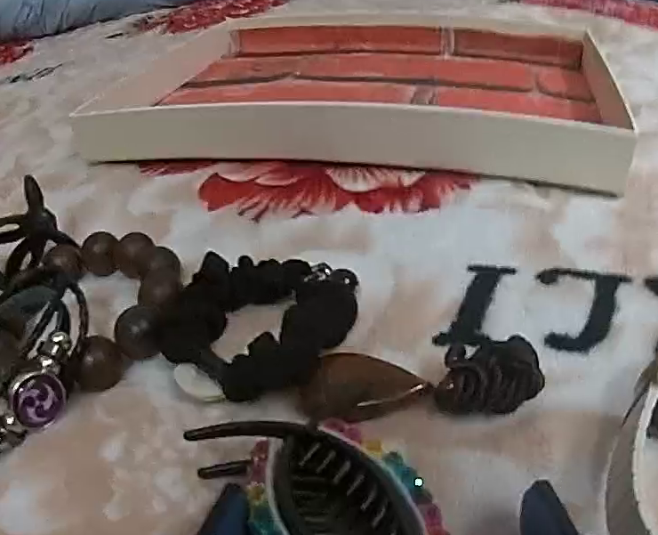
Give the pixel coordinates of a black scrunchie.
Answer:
(276, 324)

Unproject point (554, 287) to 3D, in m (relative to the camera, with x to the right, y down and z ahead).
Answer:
(0.084, 0.006, 0.193)

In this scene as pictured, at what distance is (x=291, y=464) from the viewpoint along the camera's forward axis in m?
0.116

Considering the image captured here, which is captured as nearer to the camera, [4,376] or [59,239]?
[4,376]

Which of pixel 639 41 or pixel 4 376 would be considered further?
pixel 639 41

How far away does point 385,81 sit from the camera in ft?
1.270

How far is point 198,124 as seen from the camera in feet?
0.963

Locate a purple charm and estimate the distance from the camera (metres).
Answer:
[39, 402], 0.153 metres

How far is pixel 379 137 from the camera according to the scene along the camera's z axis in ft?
0.887

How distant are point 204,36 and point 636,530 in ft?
1.600

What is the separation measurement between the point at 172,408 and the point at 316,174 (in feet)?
0.520

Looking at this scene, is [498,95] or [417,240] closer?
[417,240]

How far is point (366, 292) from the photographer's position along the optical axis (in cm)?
20.3

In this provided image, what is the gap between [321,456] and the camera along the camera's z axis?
0.118m

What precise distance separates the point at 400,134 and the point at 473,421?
162 mm

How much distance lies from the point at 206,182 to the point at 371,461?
0.216 meters

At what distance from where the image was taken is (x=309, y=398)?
0.156 meters

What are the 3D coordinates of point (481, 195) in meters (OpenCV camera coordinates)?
(0.072, -0.036, 0.254)

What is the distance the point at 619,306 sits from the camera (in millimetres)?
180
